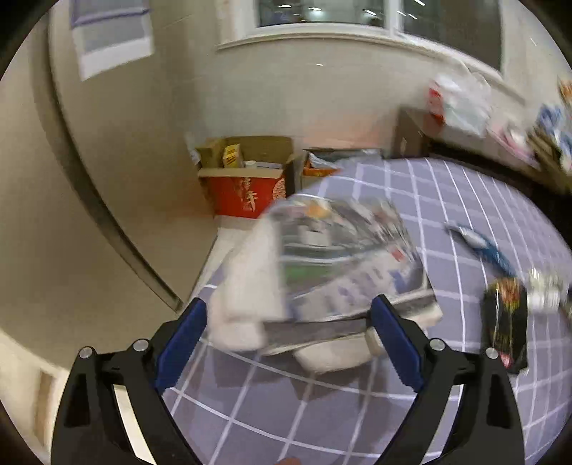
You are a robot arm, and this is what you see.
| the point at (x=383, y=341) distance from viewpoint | 9.0 centimeters |
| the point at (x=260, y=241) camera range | 13.2 centimeters |
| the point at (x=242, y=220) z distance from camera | 120.0 centimeters |
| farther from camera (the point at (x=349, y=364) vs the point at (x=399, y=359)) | the point at (x=349, y=364) |
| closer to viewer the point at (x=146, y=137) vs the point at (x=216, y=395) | the point at (x=216, y=395) |
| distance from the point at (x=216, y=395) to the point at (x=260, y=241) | 9.9 centimeters |
